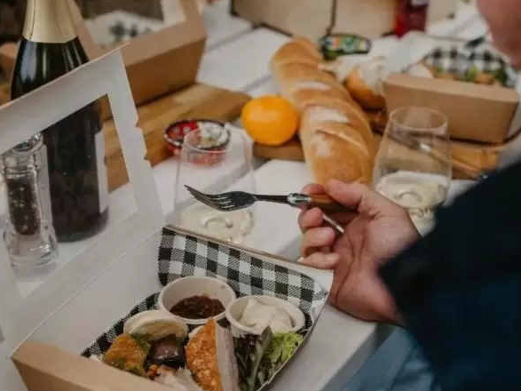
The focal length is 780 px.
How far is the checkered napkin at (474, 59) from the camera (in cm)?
141.4
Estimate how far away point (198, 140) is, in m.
1.109
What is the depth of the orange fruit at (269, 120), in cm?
116.6
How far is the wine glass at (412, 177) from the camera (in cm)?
108.5
